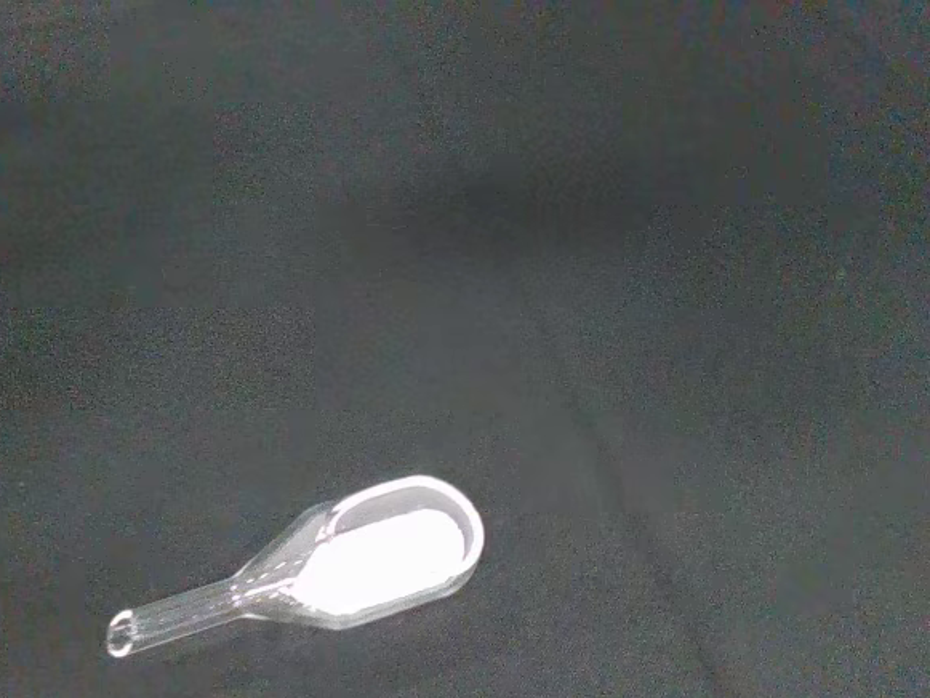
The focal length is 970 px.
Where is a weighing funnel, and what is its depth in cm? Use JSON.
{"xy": [338, 570], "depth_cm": 28.4}
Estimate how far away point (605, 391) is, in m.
0.335
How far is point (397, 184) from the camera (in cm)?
39.2
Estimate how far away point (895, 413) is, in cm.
33.3
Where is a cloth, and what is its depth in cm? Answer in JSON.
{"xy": [625, 240], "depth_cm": 37.7}
